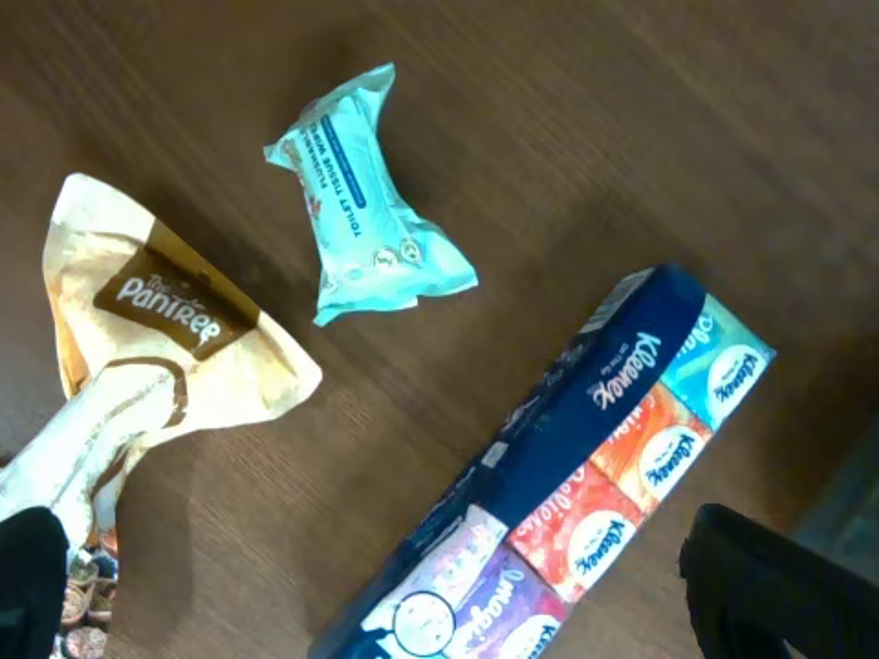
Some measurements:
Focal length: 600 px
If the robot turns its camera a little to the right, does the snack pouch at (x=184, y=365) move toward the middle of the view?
No
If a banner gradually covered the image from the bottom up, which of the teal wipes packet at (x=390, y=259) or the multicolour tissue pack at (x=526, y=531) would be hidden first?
The multicolour tissue pack
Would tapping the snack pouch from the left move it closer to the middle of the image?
Yes
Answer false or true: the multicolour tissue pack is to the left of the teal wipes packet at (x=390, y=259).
False
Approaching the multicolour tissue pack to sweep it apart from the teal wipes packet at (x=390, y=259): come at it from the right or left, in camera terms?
Left
